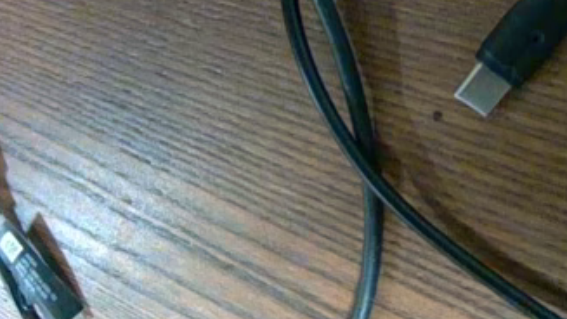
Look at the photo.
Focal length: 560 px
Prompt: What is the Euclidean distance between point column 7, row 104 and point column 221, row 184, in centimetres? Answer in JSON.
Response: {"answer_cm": 7.9}

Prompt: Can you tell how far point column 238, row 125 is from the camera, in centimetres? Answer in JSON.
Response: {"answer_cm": 13.3}

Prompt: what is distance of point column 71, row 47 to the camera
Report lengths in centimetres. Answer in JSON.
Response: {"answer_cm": 15.9}

